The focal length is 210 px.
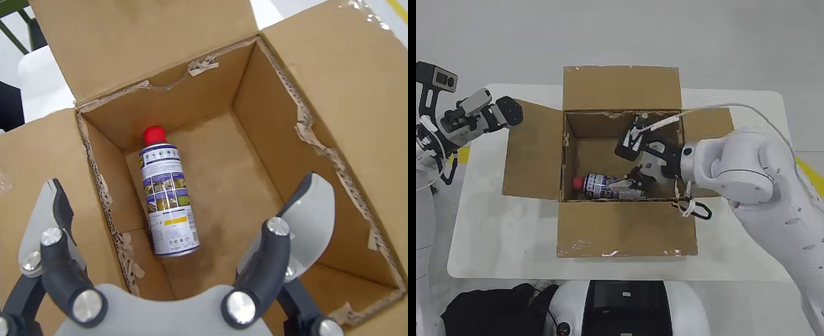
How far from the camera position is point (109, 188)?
0.209 meters

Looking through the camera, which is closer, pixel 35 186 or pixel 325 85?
pixel 35 186

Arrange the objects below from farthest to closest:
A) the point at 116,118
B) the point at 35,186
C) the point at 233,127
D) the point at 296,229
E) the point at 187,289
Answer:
the point at 233,127 → the point at 187,289 → the point at 116,118 → the point at 35,186 → the point at 296,229

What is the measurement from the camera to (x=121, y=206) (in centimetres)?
22.9

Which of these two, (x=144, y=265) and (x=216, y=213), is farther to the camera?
(x=216, y=213)

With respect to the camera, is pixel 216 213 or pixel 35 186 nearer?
pixel 35 186

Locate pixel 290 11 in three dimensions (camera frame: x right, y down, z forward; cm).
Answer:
(54.3, -99.0, 132.0)

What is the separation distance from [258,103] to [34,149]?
28.3 cm

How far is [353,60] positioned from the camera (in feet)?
0.731

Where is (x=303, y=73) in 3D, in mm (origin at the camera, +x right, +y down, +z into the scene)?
(103, -99, 225)

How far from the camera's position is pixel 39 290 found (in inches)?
2.79

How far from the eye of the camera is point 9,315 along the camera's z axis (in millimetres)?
57

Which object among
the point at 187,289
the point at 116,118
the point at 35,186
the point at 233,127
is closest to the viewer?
the point at 35,186

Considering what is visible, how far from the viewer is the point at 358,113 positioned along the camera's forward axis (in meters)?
0.213

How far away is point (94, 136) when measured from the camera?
0.227m

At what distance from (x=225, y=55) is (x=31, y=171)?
9.78 inches

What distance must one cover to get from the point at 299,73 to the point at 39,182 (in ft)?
0.955

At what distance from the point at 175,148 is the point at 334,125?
0.197m

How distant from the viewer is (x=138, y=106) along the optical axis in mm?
255

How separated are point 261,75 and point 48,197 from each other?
0.260 m

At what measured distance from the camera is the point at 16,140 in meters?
0.188

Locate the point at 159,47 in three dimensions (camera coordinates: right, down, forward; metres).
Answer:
(-0.050, -0.131, 0.215)

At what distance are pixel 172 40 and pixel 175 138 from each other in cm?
17.3
